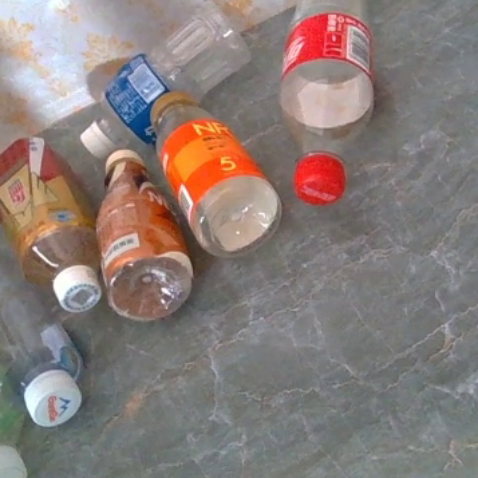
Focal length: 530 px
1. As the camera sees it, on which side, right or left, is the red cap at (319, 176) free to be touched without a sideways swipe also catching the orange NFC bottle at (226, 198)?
Right
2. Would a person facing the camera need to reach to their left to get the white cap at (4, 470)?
No
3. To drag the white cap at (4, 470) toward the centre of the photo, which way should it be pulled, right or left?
Right
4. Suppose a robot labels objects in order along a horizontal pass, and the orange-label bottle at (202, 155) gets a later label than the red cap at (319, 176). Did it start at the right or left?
Right
